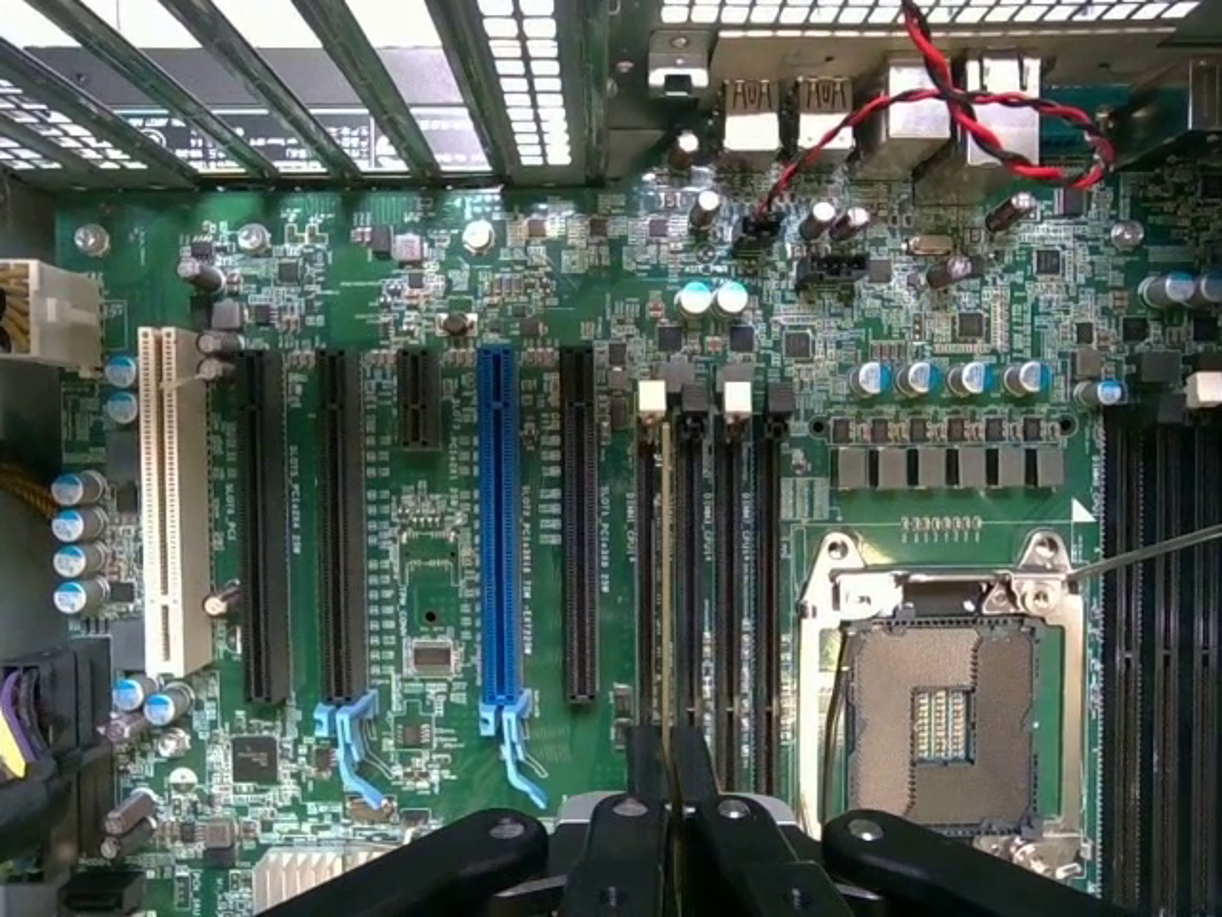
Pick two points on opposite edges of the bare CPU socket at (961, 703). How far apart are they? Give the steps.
Real size: about 7.7 cm
Edge pixels: (800, 705), (1082, 702)
Apparent size = sqrt((1082 - 800)^2 + (705 - 702)^2) = 282 px
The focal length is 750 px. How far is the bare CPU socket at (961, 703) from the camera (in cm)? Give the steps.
Distance = focal length * real size / apparent size = 750 * 7.7 / 282 = 20.5 cm
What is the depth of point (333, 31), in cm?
12.4
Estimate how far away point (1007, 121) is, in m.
0.17
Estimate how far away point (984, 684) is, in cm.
19.9
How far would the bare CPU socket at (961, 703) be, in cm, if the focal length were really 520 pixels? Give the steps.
Distance = focal length * real size / apparent size = 520 * 7.7 / 282 = 14.2 cm
